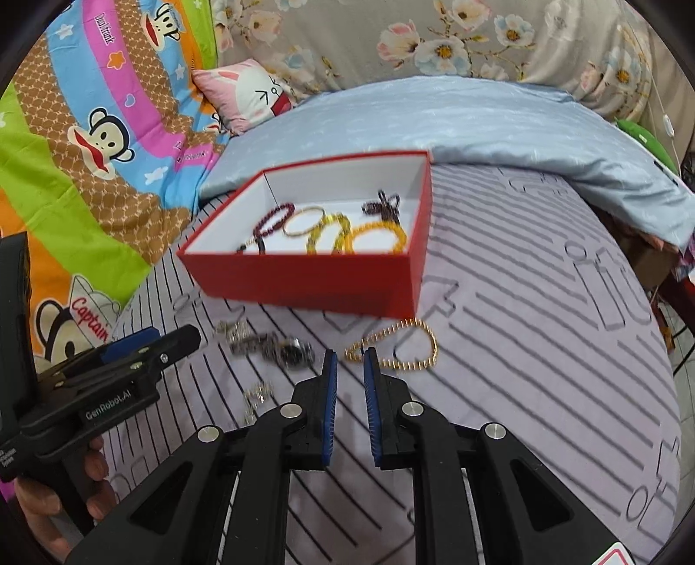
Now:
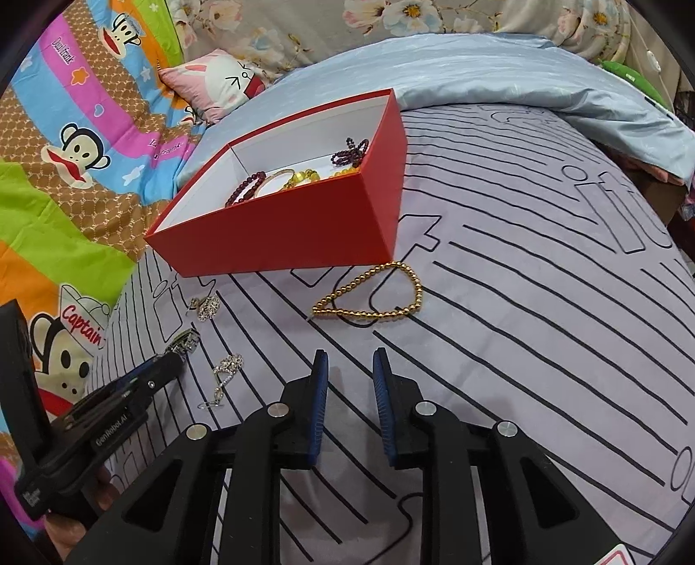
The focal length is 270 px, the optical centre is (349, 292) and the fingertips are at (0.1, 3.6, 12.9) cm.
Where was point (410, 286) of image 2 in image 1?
[428, 343]
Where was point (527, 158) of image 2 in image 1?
[536, 233]
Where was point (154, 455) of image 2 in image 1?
[168, 454]
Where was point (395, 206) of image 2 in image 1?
[420, 268]
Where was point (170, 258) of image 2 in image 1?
[199, 278]
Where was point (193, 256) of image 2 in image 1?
[224, 282]
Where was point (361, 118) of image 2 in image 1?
[393, 171]
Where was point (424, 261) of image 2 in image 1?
[441, 323]
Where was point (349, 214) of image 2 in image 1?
[389, 280]
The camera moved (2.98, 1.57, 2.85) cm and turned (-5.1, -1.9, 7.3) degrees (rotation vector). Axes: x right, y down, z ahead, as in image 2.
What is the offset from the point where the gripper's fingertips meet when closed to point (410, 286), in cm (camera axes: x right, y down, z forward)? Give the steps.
Same point in image 1: (428, 343)
Lens distortion: too large to triangulate
Estimated depth ≈ 15.4 cm
Right of the camera = (x - centre x) × depth / focal length = (410 - 349) × 15.4 / 270 = 3.5 cm
Down from the camera = (y - centre y) × depth / focal length = (286 - 292) × 15.4 / 270 = -0.3 cm
From the fingertips = (right, down, depth) - fingertips = (3.5, -0.3, 15.4) - (0.1, 3.6, 12.9) = (3.4, -3.9, 2.5) cm
Between the fingers? no
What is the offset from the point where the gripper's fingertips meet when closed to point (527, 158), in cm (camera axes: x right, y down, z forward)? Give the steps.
Same point in image 1: (536, 233)
Lens distortion: too large to triangulate
Estimated depth ≈ 18.1 cm
Right of the camera ≈ 16.0 cm
Down from the camera ≈ -12.1 cm
From the fingertips = (right, down, depth) - fingertips = (16.0, -12.1, 18.1) - (0.1, 3.6, 12.9) = (15.9, -15.7, 5.2) cm
Between the fingers? no
